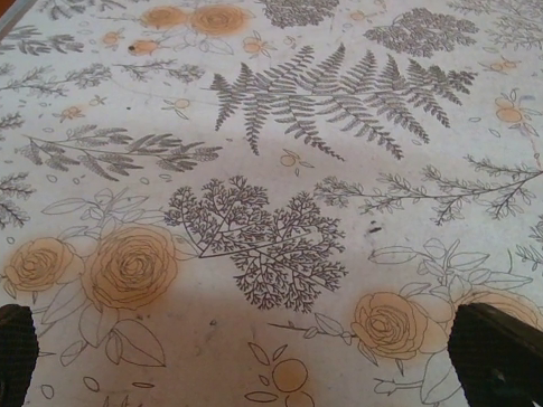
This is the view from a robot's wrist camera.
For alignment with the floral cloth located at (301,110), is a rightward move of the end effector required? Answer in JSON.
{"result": true}
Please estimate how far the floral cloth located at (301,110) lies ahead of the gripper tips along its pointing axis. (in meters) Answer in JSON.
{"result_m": 0.163}
